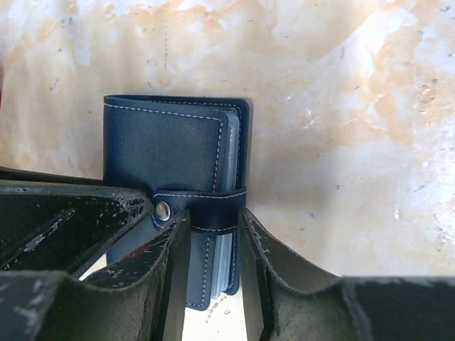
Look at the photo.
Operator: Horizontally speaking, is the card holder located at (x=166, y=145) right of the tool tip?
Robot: no
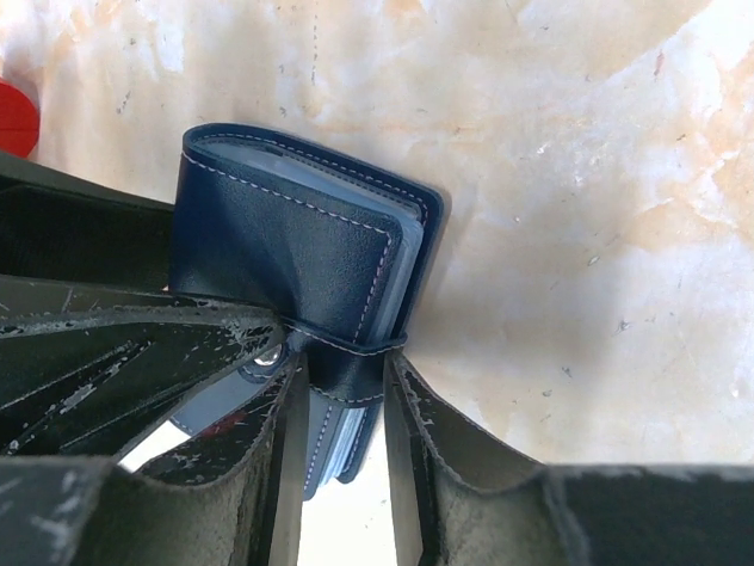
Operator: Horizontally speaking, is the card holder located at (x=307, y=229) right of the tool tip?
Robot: no
